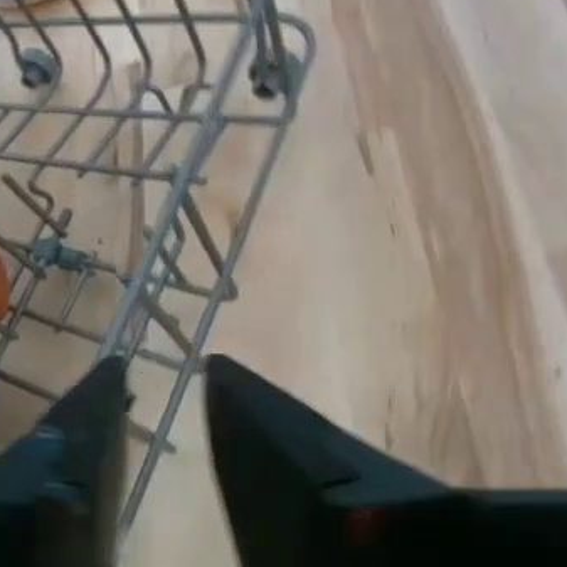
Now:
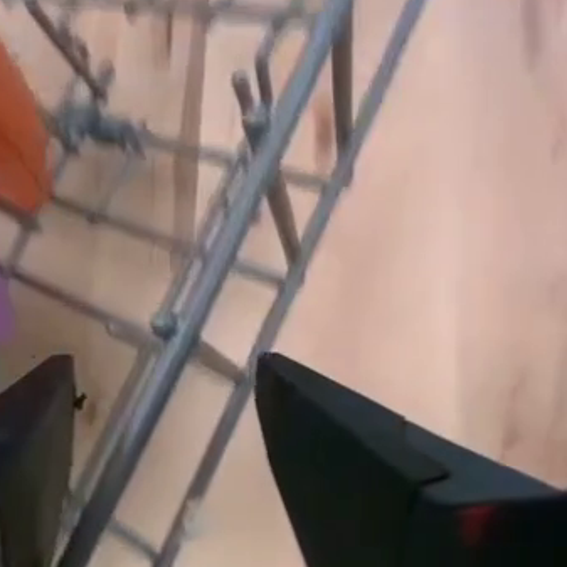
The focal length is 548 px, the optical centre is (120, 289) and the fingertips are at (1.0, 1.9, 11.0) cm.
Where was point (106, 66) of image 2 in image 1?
[65, 214]
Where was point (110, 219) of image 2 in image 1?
[70, 328]
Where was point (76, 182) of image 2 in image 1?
[43, 300]
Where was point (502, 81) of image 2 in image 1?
[351, 190]
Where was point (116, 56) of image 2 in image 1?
[73, 201]
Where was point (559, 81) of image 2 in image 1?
[388, 188]
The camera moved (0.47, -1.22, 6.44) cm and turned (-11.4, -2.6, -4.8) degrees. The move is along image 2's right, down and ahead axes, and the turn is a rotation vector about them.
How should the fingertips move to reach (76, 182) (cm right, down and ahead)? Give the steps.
Same point in image 1: (43, 300)
Lens distortion: small
With the camera's turn undone = (43, 300) rotated by (11.4, 2.6, 4.8) degrees = (71, 185)
Shift in x = 71 - 76 = -5 px, too small to triangulate
Depth ≈ 23.7 cm
Right of the camera = (x - centre x) × depth / focal length = (76 - 120) × 23.7 / 548 = -1.9 cm
Down from the camera = (y - centre y) × depth / focal length = (182 - 289) × 23.7 / 548 = -4.6 cm
From the fingertips = (right, down, depth) - fingertips = (-1.9, -4.6, 23.7) - (1.0, 1.9, 11.0) = (-2.9, -6.5, 12.7) cm
Between the fingers? no
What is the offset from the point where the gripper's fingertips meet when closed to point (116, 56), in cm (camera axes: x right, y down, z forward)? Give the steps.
Same point in image 1: (73, 201)
Lens distortion: small
With the camera's turn undone = (73, 201) rotated by (11.4, 2.6, 4.8) degrees = (109, 82)
Shift in y = 82 - 56 = 26 px
Pixels from centre = 82 - 289 = -207 px
Depth = (focal length × move down - pixels from centre × move ahead) / shift = (548 × (-1.22) - (-207) × 6.44) / 26 = (-668.56 - (-1333.08)) / 26 = 664.52 / 26 = 25.6 cm
Right of the camera = (x - centre x) × depth / focal length = (116 - 120) × 25.6 / 548 = -0.2 cm
Down from the camera = (y - centre y) × depth / focal length = (56 - 289) × 25.6 / 548 = -10.9 cm
From the fingertips = (right, down, depth) - fingertips = (-0.2, -10.9, 25.6) - (1.0, 1.9, 11.0) = (-1.2, -12.8, 14.6) cm
Between the fingers? no
